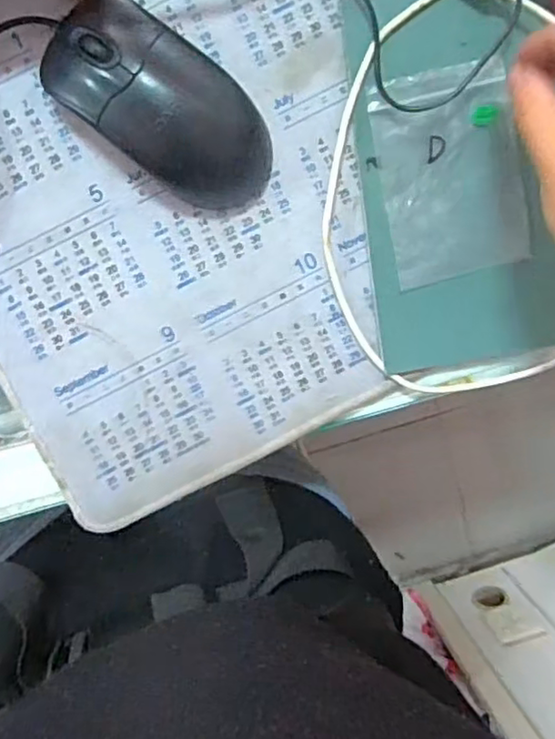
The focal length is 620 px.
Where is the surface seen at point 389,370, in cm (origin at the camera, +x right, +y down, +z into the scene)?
(5.8, -0.1, 33.0)

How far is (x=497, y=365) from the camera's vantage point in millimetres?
344

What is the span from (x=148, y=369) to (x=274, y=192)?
0.110 metres

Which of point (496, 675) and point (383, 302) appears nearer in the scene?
point (383, 302)

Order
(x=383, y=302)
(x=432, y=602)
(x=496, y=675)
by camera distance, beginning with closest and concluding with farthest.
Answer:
1. (x=383, y=302)
2. (x=496, y=675)
3. (x=432, y=602)

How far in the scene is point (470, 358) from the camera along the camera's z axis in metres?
0.340

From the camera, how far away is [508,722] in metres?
1.114

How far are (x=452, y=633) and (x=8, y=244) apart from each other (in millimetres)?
1191

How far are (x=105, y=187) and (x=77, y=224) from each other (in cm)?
2.3

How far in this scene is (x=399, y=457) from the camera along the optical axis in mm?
1422

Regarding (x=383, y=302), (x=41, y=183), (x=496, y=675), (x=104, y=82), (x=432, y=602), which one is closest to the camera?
(x=104, y=82)

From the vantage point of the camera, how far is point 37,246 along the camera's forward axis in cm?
28.8

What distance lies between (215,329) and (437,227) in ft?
0.408

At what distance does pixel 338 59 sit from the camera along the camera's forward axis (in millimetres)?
289

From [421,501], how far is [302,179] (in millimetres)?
1221

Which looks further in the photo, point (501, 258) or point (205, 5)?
point (501, 258)

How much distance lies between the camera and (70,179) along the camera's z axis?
28.2cm

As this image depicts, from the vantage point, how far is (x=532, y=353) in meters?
0.341

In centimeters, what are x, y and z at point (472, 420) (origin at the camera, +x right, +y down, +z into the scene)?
(39.6, 9.7, 131.9)

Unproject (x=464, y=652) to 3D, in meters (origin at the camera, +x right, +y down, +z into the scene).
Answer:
(0.331, 0.501, 1.198)

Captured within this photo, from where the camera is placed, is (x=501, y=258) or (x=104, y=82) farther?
(x=501, y=258)

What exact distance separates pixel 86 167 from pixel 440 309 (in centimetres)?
19.2

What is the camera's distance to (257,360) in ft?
1.049
